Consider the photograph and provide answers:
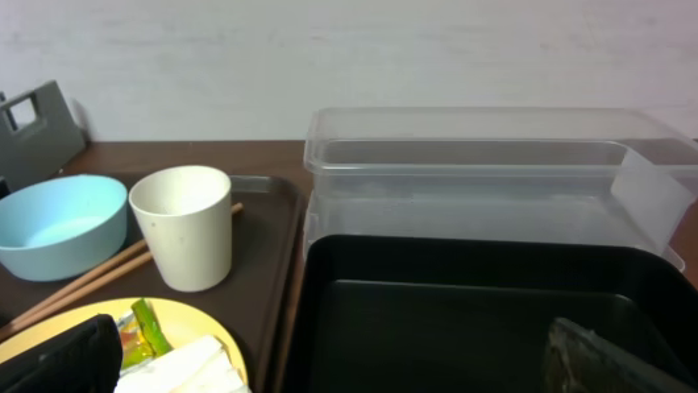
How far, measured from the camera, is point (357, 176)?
32.6 cm

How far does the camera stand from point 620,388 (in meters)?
0.073

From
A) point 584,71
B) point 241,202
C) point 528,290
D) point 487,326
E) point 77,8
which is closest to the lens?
point 487,326

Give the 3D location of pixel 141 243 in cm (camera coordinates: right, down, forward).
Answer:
(-19.4, 4.4, 38.7)

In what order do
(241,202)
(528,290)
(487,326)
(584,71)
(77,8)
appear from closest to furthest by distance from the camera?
1. (487,326)
2. (528,290)
3. (241,202)
4. (77,8)
5. (584,71)

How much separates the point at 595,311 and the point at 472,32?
1.210ft

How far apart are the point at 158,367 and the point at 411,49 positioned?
1.541ft

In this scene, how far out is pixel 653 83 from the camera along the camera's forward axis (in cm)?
59.4

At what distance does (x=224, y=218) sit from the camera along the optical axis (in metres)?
0.322

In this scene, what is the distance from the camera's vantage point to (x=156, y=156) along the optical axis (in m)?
0.564

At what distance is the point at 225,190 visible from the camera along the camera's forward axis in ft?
1.088

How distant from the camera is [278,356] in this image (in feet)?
0.957

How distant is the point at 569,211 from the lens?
39.3 cm

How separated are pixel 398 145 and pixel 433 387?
255 millimetres

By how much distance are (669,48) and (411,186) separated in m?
0.467

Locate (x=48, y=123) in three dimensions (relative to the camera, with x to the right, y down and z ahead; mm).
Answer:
(-379, -92, 514)

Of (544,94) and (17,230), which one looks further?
(544,94)

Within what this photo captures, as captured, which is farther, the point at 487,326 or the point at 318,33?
the point at 318,33

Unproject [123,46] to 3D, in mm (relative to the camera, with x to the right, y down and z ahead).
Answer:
(-298, -197, 544)

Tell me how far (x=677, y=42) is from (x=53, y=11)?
2.624 ft

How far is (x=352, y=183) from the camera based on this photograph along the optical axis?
33.2 cm

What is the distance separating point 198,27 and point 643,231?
538 millimetres

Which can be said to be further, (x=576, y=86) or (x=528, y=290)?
(x=576, y=86)
